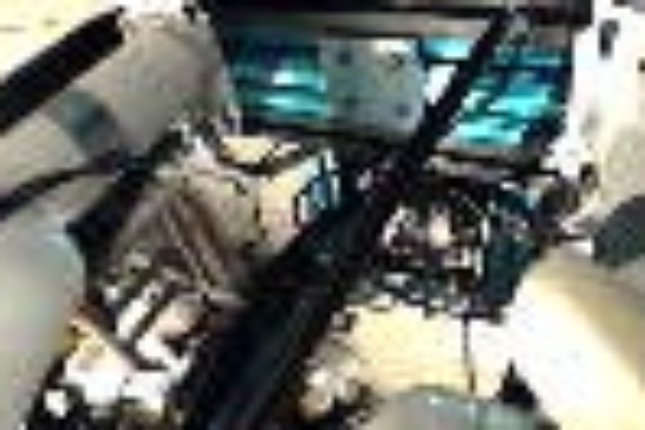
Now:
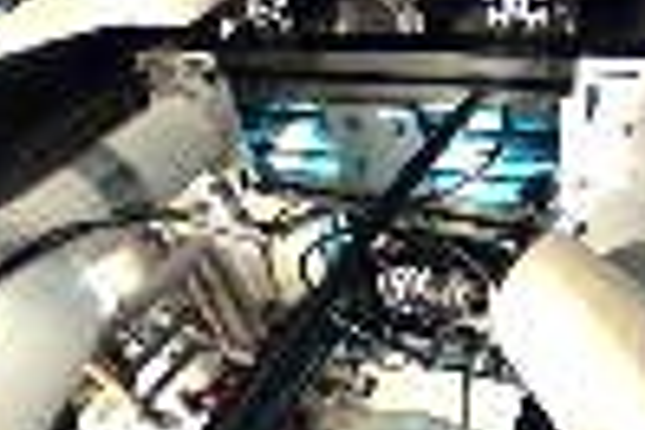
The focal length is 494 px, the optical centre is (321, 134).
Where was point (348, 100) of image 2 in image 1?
[342, 32]
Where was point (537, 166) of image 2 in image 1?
[546, 102]
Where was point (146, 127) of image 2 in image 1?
[121, 66]
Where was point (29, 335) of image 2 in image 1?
[8, 298]
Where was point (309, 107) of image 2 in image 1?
[297, 41]
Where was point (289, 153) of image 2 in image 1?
[276, 89]
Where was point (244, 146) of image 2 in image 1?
[226, 85]
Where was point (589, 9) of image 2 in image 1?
out of view
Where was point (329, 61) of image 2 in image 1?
out of view
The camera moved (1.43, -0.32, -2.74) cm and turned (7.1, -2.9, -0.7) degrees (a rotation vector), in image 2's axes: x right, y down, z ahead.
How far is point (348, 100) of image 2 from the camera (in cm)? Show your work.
In image 1: (342, 32)
Lens distortion: small
Corrected for the turn = (342, 32) rotated by (-7.1, 2.9, 0.7) degrees = (367, 95)
Shift in x = 367 - 348 = 19 px
Pixels from centre = 367 - 321 = 46 px
Depth = (focal length · move right - pixels from centre · move ahead) / shift = (494 · 1.43 - 46 · (-2.74)) / 19 = (706.42 - (-126.04)) / 19 = 832.46 / 19 = 43.8 cm
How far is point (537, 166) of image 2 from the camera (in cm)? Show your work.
In image 1: (546, 102)
Lens distortion: too large to triangulate
Depth by eye ≈ 36.6 cm
